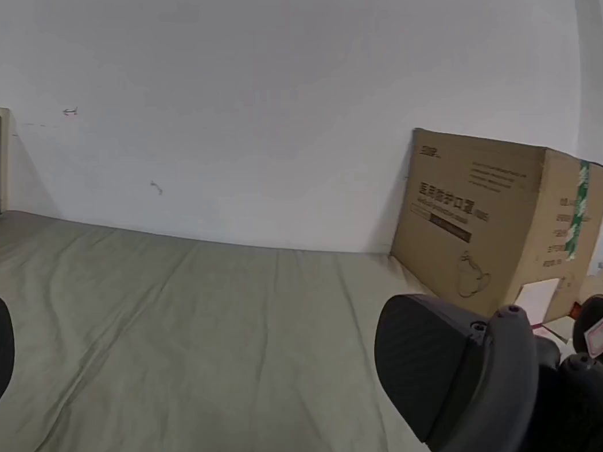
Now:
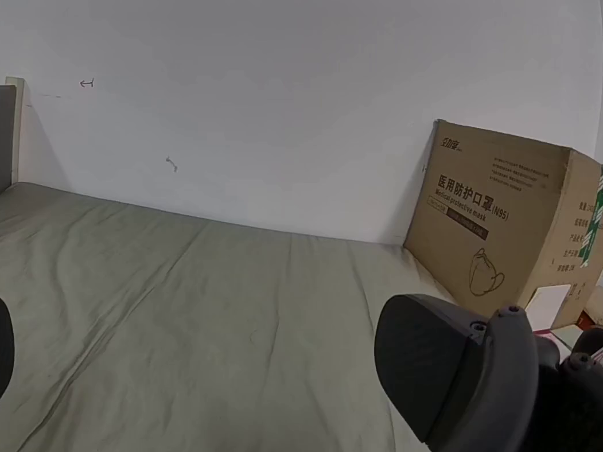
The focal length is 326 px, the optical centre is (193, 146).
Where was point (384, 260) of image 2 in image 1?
[371, 269]
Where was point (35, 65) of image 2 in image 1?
[19, 94]
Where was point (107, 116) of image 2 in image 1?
[91, 143]
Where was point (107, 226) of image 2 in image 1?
[97, 251]
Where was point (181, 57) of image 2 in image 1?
[161, 83]
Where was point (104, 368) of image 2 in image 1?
[101, 387]
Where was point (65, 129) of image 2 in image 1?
[51, 157]
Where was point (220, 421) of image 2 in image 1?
[215, 432]
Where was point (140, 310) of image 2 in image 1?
[133, 331]
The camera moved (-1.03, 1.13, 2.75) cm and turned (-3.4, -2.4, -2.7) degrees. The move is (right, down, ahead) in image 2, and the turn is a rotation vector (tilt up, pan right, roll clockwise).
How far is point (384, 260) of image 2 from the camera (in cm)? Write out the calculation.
In image 1: (371, 269)
Lens distortion: too large to triangulate
Estimated depth ~ 91.6 cm
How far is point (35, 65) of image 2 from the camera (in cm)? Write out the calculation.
In image 1: (19, 94)
Lens distortion: too large to triangulate
Estimated depth ~ 107.1 cm
